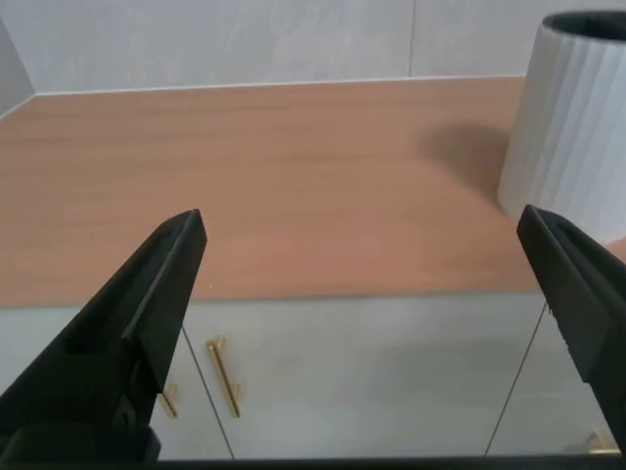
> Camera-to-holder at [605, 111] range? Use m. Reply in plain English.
The camera is separated from the holder at [605, 111] by 0.355 m.
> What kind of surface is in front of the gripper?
It is a wood-look countertop above cabinets with metal handles.
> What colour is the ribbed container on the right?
White or light grey
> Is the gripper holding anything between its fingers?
No, the gripper is open and there is nothing held between its fingers.
